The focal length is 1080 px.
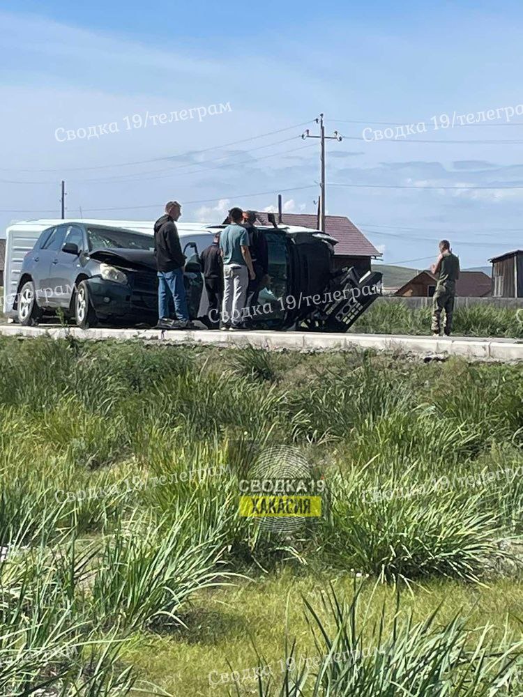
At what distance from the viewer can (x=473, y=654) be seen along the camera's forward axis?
398 cm

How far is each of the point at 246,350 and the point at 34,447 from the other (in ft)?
10.7

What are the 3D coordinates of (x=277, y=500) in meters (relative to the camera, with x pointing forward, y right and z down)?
(6.85, 0.10, 0.96)

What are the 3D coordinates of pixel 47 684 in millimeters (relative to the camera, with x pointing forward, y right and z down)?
(3717, -734, 1154)

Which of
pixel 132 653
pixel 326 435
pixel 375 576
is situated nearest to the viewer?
pixel 132 653

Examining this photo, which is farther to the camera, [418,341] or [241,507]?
[418,341]

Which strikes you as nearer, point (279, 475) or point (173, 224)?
point (279, 475)

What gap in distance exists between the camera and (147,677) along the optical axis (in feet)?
14.7

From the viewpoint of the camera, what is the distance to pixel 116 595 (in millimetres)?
4863

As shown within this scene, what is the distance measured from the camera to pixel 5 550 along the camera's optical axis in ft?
18.1

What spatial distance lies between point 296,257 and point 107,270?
2.71 meters

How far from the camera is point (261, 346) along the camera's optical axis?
12.1 metres

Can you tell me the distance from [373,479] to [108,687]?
11.2 ft

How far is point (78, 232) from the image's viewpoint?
1622 centimetres

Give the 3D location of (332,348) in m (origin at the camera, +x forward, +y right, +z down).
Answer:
(11.74, 0.77, 0.00)

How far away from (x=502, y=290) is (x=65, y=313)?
2064 inches

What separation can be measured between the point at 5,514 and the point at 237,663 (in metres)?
1.89

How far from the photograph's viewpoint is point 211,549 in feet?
19.1

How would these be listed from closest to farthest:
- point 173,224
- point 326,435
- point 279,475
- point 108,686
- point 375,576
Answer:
point 108,686
point 375,576
point 279,475
point 326,435
point 173,224

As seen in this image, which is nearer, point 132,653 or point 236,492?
point 132,653

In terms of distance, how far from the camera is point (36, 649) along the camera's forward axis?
400 centimetres

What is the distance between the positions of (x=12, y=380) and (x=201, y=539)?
6.48 meters

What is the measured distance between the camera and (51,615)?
14.2 feet
